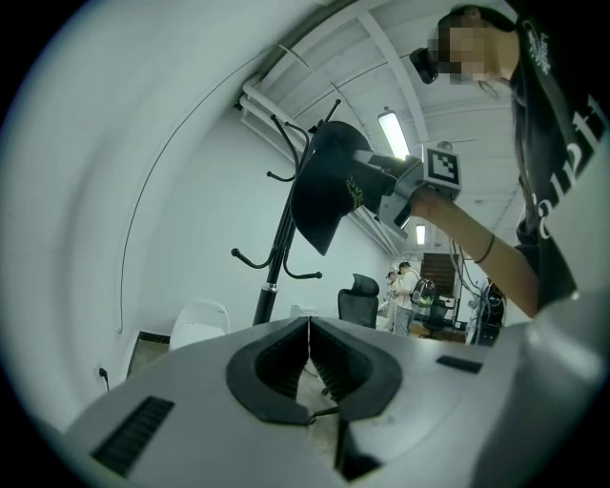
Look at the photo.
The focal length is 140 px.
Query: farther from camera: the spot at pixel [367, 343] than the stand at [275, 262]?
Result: nope
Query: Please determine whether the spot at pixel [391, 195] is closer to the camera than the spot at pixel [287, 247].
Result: yep
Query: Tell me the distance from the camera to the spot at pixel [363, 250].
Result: about 3308mm
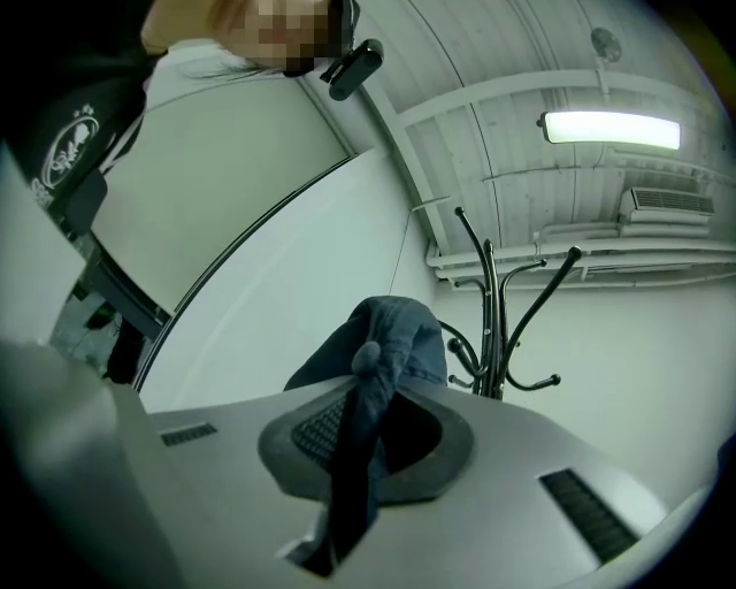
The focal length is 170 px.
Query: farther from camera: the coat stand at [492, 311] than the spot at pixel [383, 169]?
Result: nope
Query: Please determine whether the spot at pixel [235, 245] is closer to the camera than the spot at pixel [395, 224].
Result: yep
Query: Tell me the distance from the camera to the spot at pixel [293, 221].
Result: about 604mm
